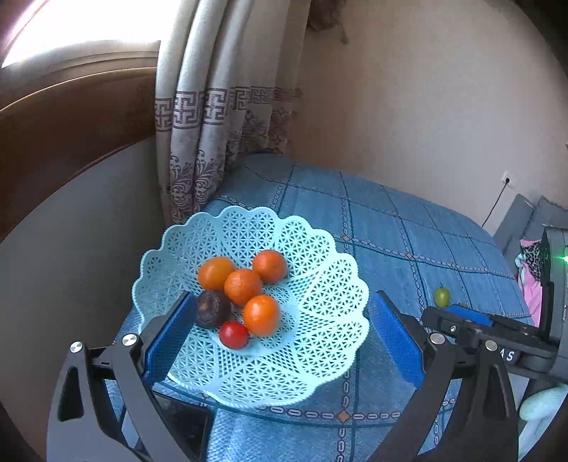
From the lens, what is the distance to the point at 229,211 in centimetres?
25.9

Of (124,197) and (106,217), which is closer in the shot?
(106,217)

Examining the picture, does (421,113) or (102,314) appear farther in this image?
(421,113)

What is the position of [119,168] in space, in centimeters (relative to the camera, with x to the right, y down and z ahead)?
(-22.6, -8.9, 23.3)

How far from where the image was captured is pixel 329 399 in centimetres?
15.9

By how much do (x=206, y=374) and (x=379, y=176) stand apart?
4.076 ft

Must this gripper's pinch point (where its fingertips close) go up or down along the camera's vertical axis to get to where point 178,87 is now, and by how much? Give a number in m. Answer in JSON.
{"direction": "up", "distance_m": 0.211}

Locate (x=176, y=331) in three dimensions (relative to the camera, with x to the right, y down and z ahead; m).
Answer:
(-0.048, 0.044, 0.083)

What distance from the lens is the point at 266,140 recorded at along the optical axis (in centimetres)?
60.5

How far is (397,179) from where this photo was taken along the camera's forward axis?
3.647ft

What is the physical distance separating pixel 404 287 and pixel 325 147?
0.982 meters

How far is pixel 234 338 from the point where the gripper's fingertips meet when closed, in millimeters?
83

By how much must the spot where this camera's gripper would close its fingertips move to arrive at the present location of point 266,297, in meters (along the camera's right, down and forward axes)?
(-0.014, 0.022, 0.060)

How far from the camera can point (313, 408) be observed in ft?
0.493

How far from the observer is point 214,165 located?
288 millimetres

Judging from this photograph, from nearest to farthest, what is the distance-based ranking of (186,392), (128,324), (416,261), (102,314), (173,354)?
1. (173,354)
2. (186,392)
3. (128,324)
4. (102,314)
5. (416,261)

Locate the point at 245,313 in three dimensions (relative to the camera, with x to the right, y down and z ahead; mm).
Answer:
(-32, 70, 180)

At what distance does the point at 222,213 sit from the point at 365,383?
25.0 cm

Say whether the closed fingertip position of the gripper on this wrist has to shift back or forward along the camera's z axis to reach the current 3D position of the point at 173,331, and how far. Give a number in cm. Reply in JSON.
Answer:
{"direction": "back", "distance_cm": 5.0}

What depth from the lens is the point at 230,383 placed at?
13.7cm

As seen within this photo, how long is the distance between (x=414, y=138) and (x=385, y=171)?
0.262m

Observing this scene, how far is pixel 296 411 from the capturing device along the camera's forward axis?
0.481ft

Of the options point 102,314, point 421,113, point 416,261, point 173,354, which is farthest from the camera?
point 421,113

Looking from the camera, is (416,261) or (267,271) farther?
(416,261)

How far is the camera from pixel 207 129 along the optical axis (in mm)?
252

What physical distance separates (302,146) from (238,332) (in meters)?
1.111

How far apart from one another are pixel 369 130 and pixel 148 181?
1072 mm
